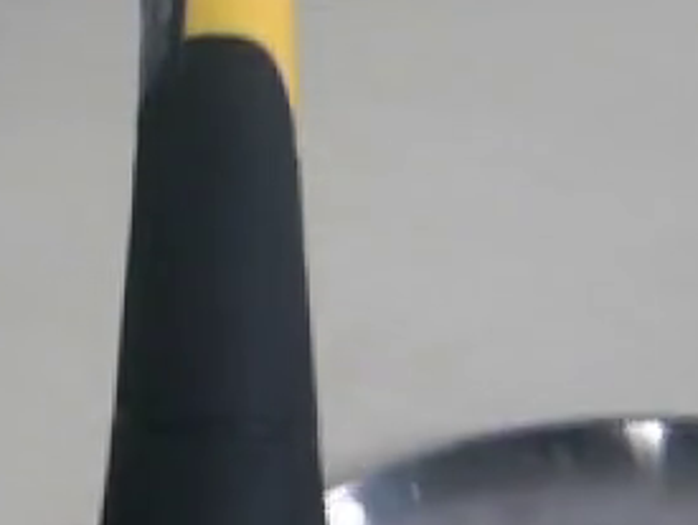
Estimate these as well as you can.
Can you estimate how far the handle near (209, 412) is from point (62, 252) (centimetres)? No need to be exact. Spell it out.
forty centimetres
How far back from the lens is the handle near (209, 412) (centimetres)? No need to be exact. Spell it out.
ten centimetres
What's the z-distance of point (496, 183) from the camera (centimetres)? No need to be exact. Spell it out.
forty-seven centimetres
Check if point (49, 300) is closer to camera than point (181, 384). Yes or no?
no
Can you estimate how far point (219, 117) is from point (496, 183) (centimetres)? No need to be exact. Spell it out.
thirty-six centimetres
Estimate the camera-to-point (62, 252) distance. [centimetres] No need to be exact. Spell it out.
forty-nine centimetres
